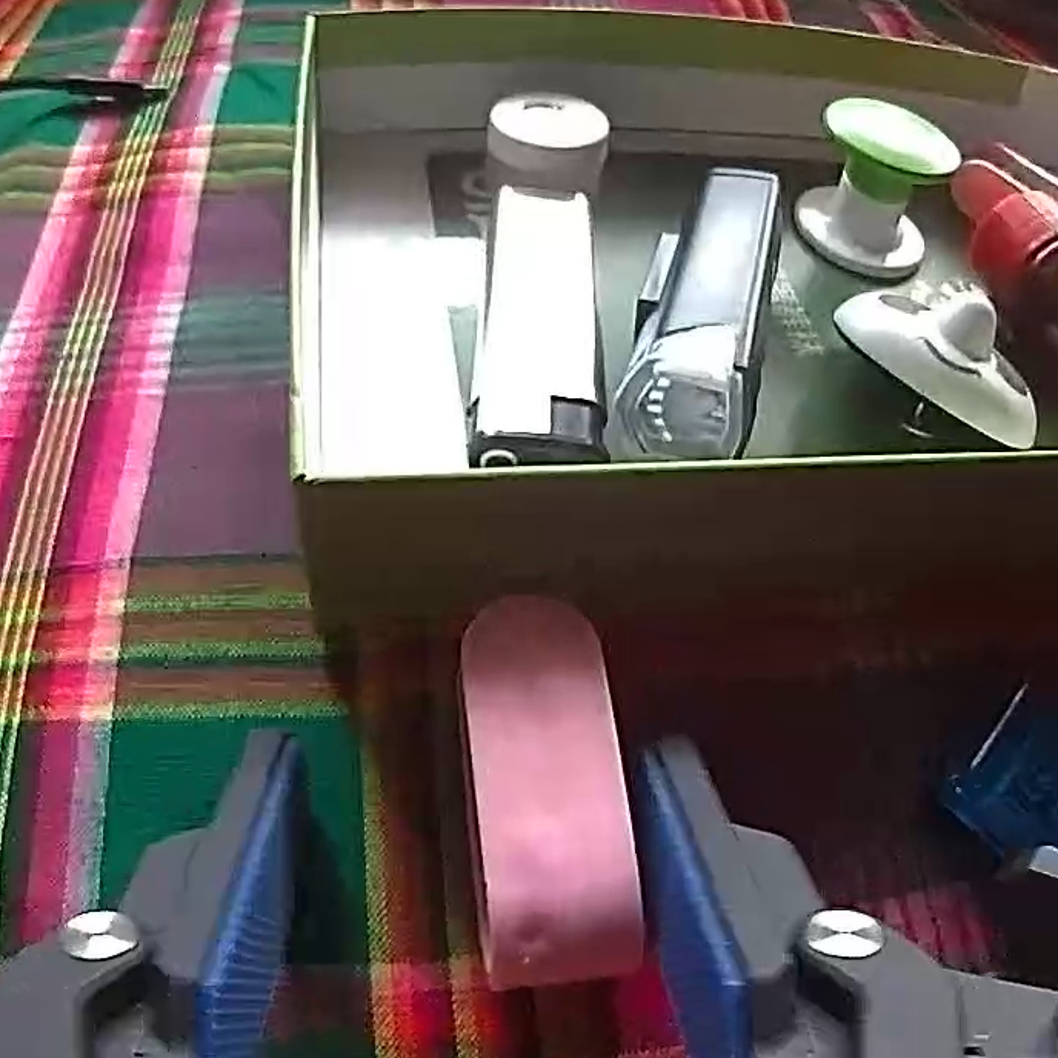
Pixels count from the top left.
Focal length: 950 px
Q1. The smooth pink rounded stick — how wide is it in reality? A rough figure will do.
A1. Approximately 18 mm

